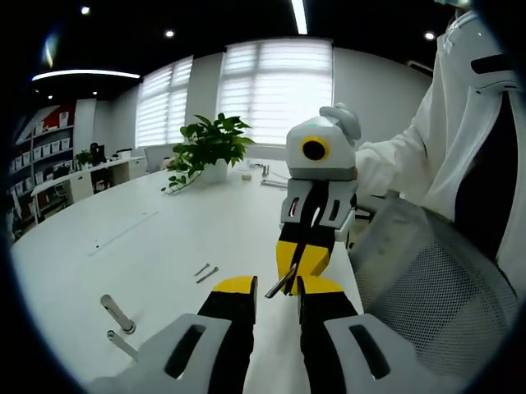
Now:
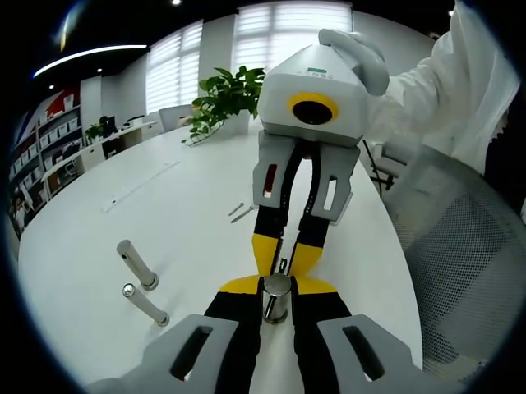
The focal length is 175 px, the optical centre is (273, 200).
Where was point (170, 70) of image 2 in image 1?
[160, 105]
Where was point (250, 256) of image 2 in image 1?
hidden
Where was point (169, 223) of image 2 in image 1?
[145, 278]
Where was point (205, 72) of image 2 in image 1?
[191, 112]
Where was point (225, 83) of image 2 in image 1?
[204, 130]
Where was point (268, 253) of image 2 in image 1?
moved
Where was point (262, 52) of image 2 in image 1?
[246, 93]
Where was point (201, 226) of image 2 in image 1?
[171, 283]
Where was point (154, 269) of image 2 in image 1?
[131, 318]
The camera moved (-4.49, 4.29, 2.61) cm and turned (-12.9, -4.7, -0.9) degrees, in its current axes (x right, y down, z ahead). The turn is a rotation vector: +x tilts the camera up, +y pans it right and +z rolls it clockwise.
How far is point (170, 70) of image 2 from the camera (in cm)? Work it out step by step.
Match in image 1: (160, 105)
Lens distortion: too large to triangulate
Depth by eye ≈ 223.9 cm
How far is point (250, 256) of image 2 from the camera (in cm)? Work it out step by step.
Match in image 1: hidden, so can't triangulate
Depth by eye ≈ 20.9 cm
